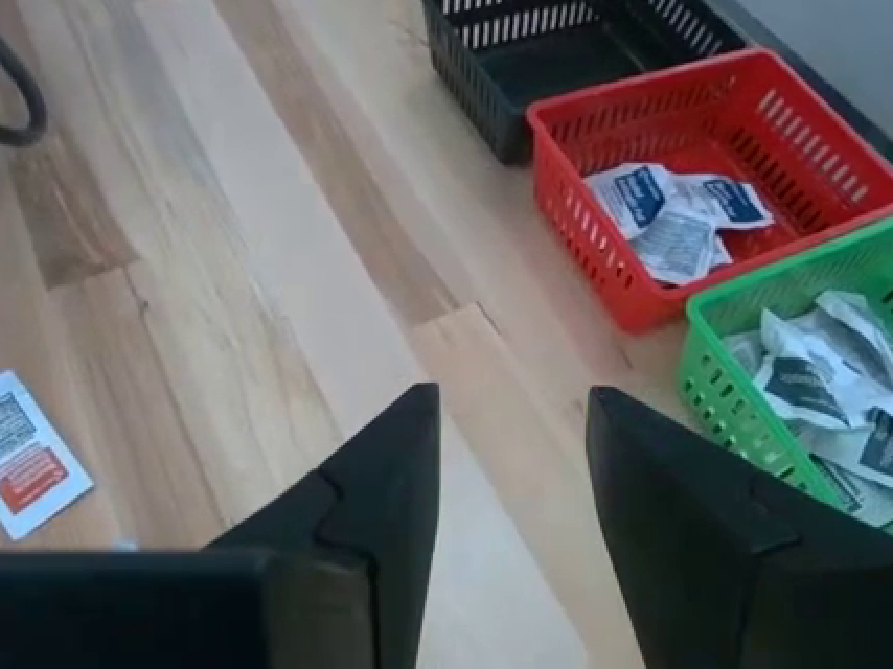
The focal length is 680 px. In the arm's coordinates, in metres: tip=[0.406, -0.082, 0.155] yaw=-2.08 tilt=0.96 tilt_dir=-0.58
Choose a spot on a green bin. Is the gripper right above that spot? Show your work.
Green bin: pixel (868, 387)
Spot straight below the gripper: (429, 602)
Offset right in the image ≈ 0.184 m
Offset up in the image ≈ 0.085 m
Image right, in the arm's axes = (cos(yaw), sin(yaw)) = (cos(-2.08), sin(-2.08)) = (-0.487, -0.873)
Image up, in the arm's axes = (-sin(yaw), cos(yaw)) = (0.873, -0.487)
Move = offset right * image right + offset up * image up = 0.184 * (-0.487, -0.873) + 0.085 * (0.873, -0.487) = (-0.015, -0.202) m
New position = tip + move = (0.406, -0.082) + (-0.015, -0.202) = (0.391, -0.284) m
Distance to move = sqrt((-0.015)^2 + (-0.202)^2) = 0.203 m
Lined up (within 0.02 m)? 0.203 >= 0.02, so no
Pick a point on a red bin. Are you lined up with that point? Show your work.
Red bin: pixel (712, 159)
Spot straight below the gripper: (429, 602)
Offset right in the image ≈ 0.155 m
Offset up in the image ≈ 0.237 m
Image right, in the arm's axes = (cos(yaw), sin(yaw)) = (cos(-2.08), sin(-2.08)) = (-0.487, -0.873)
Image up, in the arm's axes = (-sin(yaw), cos(yaw)) = (0.873, -0.487)
Move = offset right * image right + offset up * image up = 0.155 * (-0.487, -0.873) + 0.237 * (0.873, -0.487) = (0.131, -0.251) m
New position = tip + move = (0.406, -0.082) + (0.131, -0.251) = (0.537, -0.333) m
Distance to move = sqrt(0.131^2 + (-0.251)^2) = 0.283 m
Lined up (within 0.02 m)? 0.283 >= 0.02, so no
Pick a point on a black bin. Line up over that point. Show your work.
Black bin: pixel (565, 21)
Spot straight below the gripper: (429, 602)
Offset right in the image ≈ 0.076 m
Offset up in the image ≈ 0.337 m
Image right, in the arm's axes = (cos(yaw), sin(yaw)) = (cos(-2.08), sin(-2.08)) = (-0.487, -0.873)
Image up, in the arm's axes = (-sin(yaw), cos(yaw)) = (0.873, -0.487)
Move = offset right * image right + offset up * image up = 0.076 * (-0.487, -0.873) + 0.337 * (0.873, -0.487) = (0.257, -0.230) m
New position = tip + move = (0.406, -0.082) + (0.257, -0.230) = (0.663, -0.312) m
Distance to move = sqrt(0.257^2 + (-0.230)^2) = 0.345 m
Already lined up (within 0.02 m)? 0.345 >= 0.02, so no
